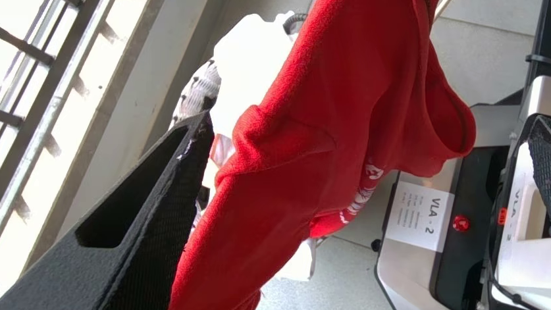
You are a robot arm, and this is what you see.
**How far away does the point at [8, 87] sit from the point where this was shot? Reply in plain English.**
The camera is 89.3 cm from the point at [8, 87].

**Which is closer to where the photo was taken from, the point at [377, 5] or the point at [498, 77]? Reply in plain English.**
It looks like the point at [377, 5] is nearer.

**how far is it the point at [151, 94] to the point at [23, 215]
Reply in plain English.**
Close to 36.3 cm.

